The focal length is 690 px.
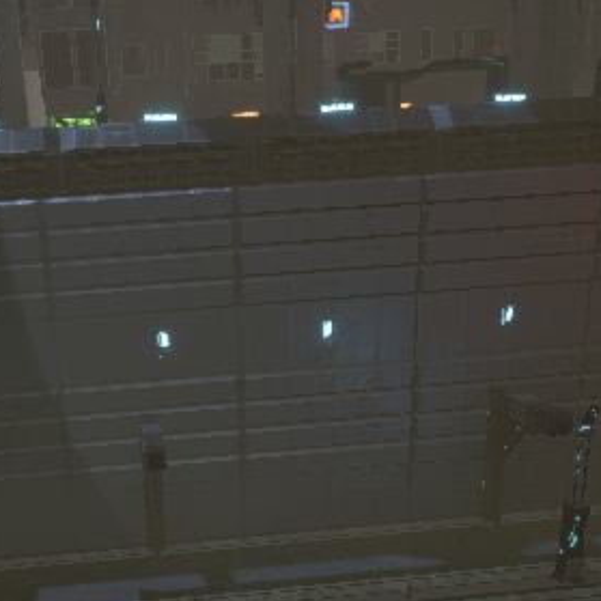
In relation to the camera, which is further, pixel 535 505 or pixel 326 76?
pixel 326 76

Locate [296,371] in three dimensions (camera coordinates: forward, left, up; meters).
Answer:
(23.56, 0.27, -2.49)

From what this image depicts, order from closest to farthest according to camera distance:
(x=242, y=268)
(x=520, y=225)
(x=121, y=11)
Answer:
(x=242, y=268), (x=520, y=225), (x=121, y=11)

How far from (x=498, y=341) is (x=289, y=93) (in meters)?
11.4

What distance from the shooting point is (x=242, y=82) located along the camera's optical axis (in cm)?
3290

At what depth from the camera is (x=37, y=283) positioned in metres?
20.7

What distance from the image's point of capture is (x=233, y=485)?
23.5 metres

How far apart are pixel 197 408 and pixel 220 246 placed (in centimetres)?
533

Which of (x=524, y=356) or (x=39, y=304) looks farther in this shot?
(x=524, y=356)

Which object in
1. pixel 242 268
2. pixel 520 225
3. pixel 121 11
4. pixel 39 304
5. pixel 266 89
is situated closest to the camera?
pixel 39 304

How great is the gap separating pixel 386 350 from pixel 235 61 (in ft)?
51.9

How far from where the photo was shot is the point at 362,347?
951 inches

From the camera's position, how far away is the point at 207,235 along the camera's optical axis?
22.0 metres

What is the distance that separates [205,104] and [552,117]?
1426 cm

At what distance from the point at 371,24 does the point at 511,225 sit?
46.2ft

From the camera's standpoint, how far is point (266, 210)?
73.7 ft

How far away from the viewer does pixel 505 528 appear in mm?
25111

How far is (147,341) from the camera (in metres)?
22.1

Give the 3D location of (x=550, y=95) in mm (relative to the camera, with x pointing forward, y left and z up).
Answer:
(29335, -8694, 7145)

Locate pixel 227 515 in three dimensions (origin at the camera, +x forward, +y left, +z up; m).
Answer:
(23.60, 2.60, -7.66)

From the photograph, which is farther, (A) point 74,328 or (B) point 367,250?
(B) point 367,250

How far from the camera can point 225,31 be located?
32.4m

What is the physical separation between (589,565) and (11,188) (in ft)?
70.5
